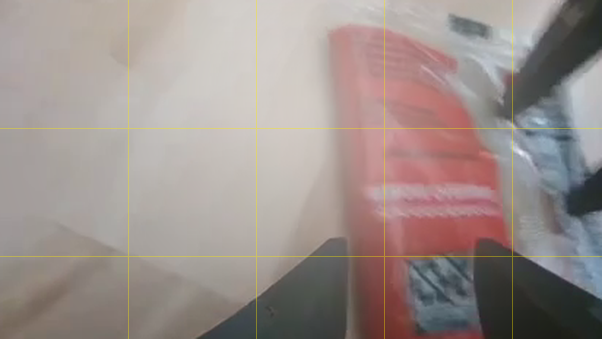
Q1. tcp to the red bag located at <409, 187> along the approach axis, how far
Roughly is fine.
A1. Something like 1 centimetre.

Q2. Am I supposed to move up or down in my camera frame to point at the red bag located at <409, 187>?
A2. Up, toward the red bag located at <409, 187>.

